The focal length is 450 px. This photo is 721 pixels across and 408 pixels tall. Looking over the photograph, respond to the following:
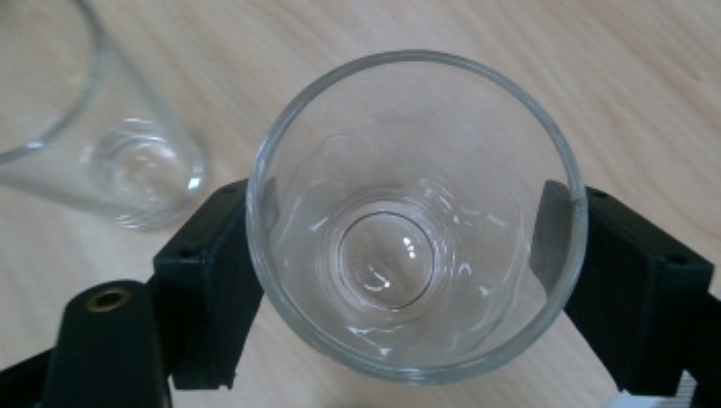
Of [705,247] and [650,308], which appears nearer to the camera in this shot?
[650,308]

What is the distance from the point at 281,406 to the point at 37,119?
0.647ft

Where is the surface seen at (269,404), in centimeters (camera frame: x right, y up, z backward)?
(-4.2, -9.2, -20.7)

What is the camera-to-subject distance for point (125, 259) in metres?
0.221

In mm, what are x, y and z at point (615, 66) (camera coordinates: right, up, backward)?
(151, 81, -259)

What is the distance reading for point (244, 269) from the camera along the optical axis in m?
0.089

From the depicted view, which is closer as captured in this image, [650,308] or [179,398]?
[650,308]

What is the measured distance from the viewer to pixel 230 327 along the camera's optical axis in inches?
3.19

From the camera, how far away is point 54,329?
21.2 centimetres

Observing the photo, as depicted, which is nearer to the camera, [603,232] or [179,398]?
[603,232]

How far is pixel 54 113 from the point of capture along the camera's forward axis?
23.7 cm

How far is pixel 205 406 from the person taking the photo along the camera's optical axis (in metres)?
0.206

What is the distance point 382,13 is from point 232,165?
0.126 metres

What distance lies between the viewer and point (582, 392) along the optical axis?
0.214 metres

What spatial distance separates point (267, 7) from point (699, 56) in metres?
0.261

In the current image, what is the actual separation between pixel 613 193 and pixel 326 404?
0.604ft

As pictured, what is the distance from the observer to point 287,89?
9.69 inches
